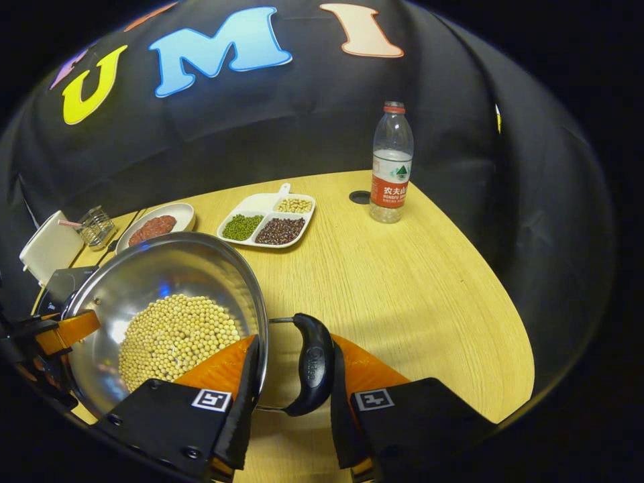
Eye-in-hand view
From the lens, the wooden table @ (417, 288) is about 25.3 cm away.
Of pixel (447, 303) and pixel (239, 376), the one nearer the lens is pixel (239, 376).
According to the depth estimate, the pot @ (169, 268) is 20.7 cm from the camera.
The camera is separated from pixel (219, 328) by 17.7 cm.
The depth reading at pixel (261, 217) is 38.4 cm.
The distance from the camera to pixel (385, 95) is 41.8 cm.
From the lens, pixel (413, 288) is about 25.4 cm away.
